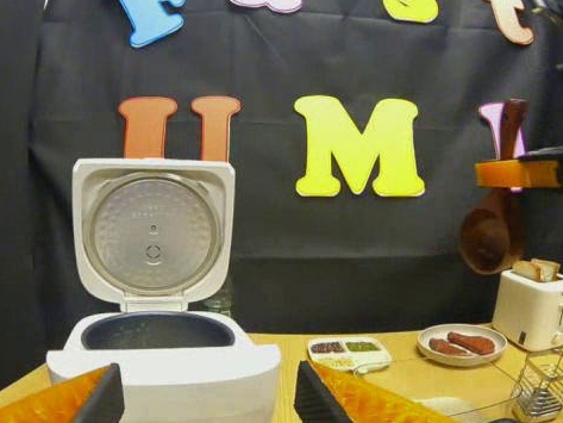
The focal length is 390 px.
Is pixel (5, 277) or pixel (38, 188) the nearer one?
pixel (5, 277)
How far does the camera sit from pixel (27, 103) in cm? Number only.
78.1
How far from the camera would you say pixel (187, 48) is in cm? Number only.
89.4
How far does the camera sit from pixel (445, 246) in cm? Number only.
90.5
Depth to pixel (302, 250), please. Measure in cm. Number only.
90.3
